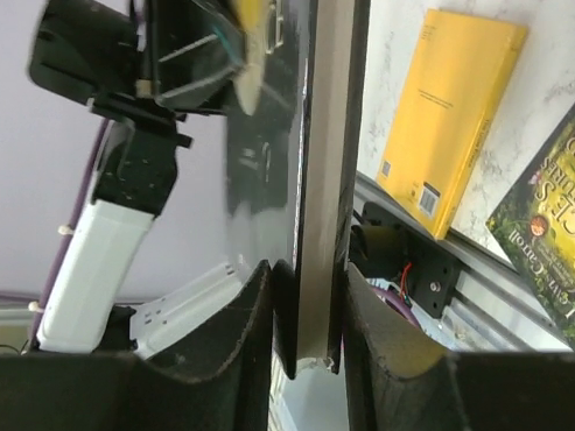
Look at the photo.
Input: Distance of point (x=207, y=120) from the lens? Tell me briefly.
Output: The camera is separated from point (x=207, y=120) by 28.6 inches.
Input: Distance of point (x=565, y=313) from the lens? Tell me briefly.
Output: The camera is separated from point (x=565, y=313) by 12.7 inches.
Input: Distance of point (x=61, y=160) from the lens? Tell me briefly.
Output: The camera is separated from point (x=61, y=160) by 27.1 inches.
